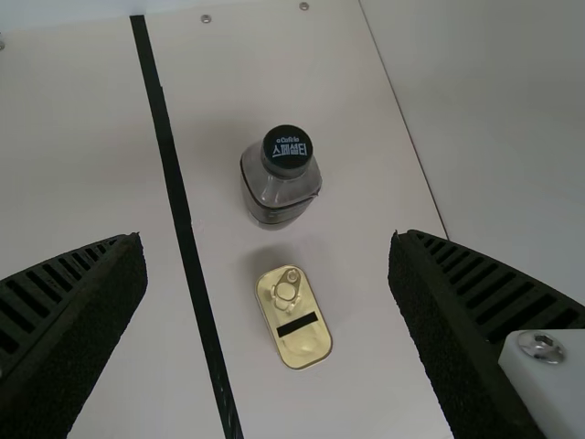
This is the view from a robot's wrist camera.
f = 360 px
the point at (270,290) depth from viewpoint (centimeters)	36
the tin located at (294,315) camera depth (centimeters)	36
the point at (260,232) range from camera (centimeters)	42
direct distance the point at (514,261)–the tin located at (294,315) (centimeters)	23
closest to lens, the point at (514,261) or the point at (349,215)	point at (514,261)
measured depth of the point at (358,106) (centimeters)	48
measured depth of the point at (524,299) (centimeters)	8
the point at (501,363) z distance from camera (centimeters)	6
